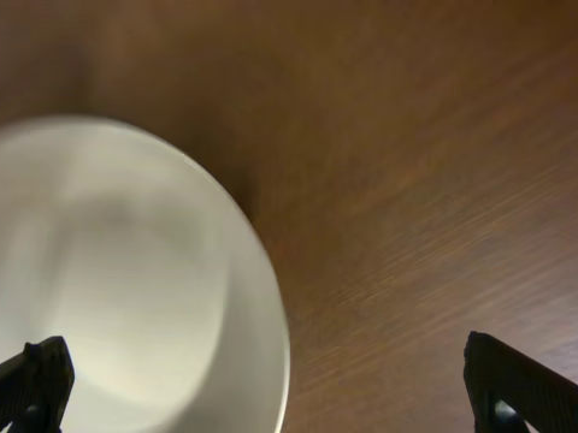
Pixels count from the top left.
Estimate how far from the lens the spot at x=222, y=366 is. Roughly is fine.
8 inches
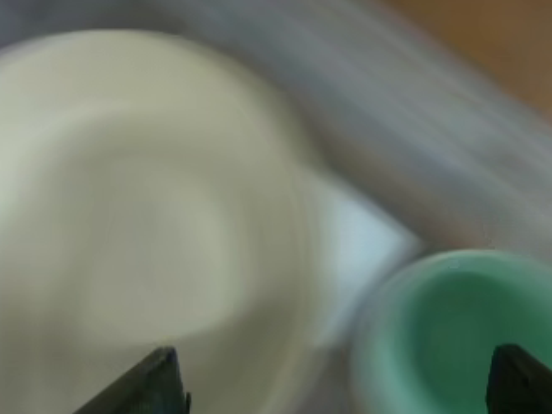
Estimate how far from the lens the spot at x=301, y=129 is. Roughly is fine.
12 inches
